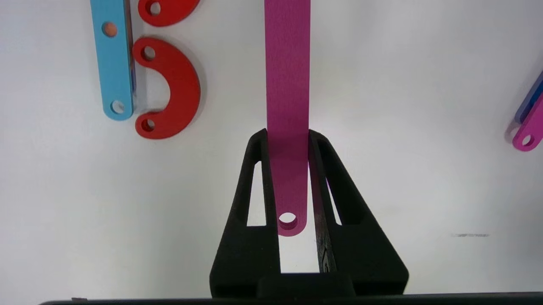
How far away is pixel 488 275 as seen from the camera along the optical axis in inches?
10.88

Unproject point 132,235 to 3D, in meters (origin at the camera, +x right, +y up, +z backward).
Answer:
(-0.120, -0.075, -0.241)

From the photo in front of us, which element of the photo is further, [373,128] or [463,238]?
[463,238]

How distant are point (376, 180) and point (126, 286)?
25.3 cm

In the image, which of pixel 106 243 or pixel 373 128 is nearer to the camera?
pixel 373 128

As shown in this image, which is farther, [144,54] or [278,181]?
[144,54]

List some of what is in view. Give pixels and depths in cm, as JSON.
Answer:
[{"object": "pink strip", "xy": [287, 84], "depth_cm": 11.3}, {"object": "blue strip", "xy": [111, 59], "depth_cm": 18.0}]

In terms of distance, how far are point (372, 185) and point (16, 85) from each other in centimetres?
28.4

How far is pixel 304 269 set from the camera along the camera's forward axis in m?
0.262

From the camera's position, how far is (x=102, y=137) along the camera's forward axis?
0.210 m

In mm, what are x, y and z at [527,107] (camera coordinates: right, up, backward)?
(207, 34, -217)

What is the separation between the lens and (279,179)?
0.127 metres

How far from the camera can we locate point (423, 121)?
0.218 m

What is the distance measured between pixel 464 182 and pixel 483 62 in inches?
3.98

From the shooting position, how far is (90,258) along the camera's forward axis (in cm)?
24.7

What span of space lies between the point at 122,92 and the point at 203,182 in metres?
0.090

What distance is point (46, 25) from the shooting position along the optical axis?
183 millimetres

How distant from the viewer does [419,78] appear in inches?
8.12
